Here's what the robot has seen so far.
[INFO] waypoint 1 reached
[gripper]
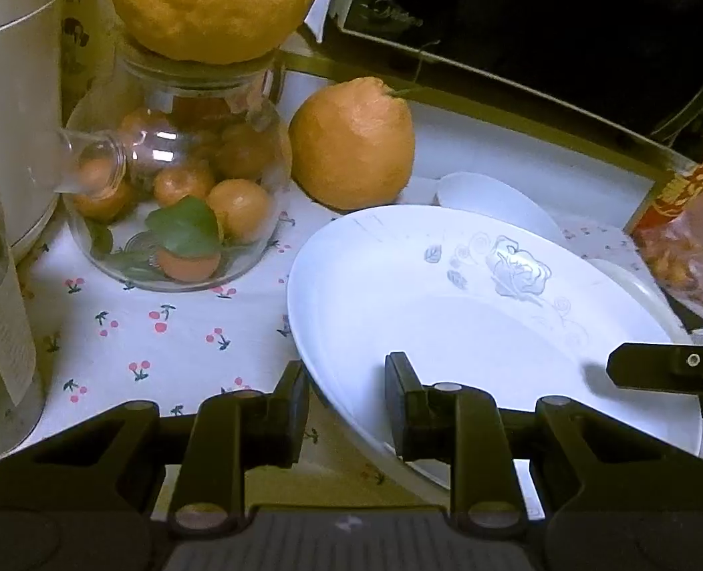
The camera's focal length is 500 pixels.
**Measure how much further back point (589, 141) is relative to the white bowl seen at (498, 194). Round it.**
Around 9 centimeters, I think.

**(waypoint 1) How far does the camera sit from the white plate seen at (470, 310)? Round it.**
It's about 22 centimeters away.

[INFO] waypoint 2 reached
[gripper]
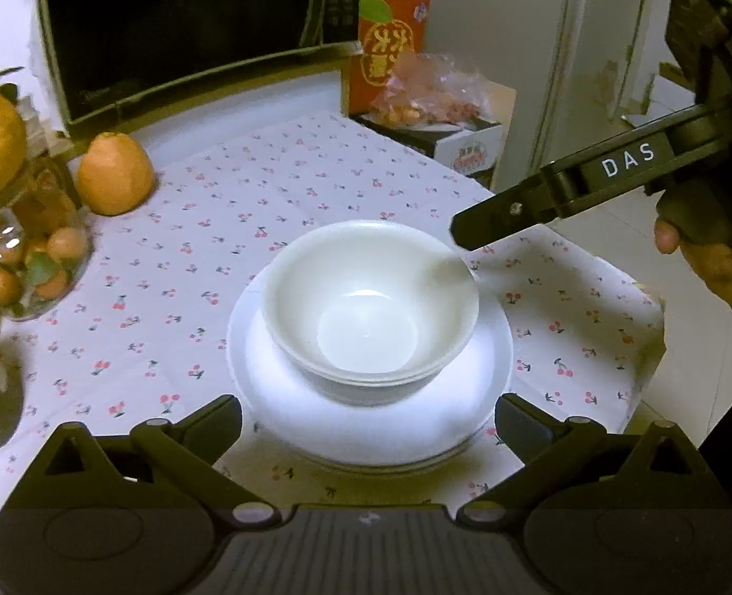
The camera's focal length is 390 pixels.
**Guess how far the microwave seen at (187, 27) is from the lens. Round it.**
It's roughly 35 centimeters from the lens.

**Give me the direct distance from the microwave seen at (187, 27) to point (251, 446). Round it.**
Somewhere around 46 centimeters.

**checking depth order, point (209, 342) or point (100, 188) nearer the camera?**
Point (209, 342) is closest.

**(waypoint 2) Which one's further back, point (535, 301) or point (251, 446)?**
Farther: point (535, 301)

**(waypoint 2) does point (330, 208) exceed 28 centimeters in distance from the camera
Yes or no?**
yes

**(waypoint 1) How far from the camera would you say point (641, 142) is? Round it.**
I'd say 52 centimeters.

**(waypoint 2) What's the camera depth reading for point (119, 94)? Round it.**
Roughly 35 centimeters.

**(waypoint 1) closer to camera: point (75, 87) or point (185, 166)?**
Point (185, 166), by the look of it.

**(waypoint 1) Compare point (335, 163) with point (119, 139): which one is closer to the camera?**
It's point (119, 139).

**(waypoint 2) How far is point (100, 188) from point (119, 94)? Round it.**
Around 12 centimeters, point to point.

